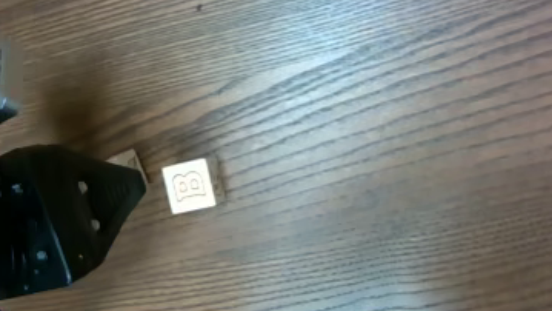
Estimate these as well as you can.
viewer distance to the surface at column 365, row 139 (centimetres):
32.0
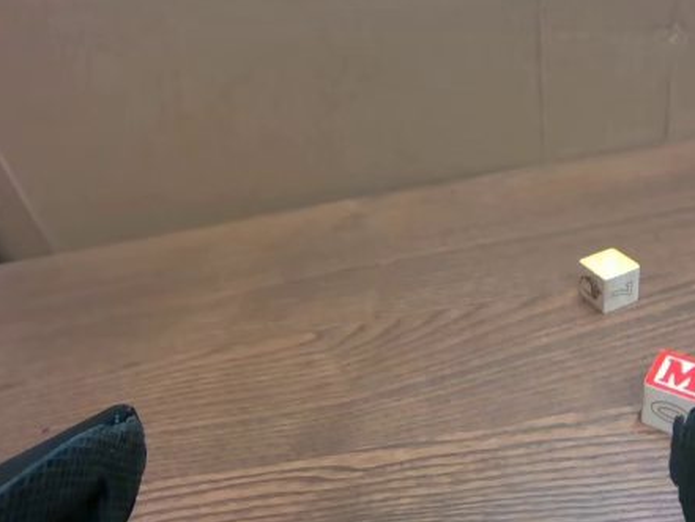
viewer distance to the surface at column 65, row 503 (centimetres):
7.4
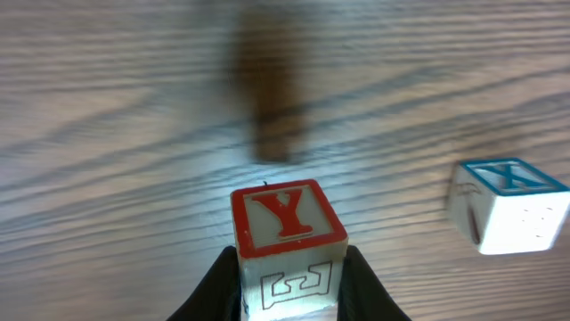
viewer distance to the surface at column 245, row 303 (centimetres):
8.6
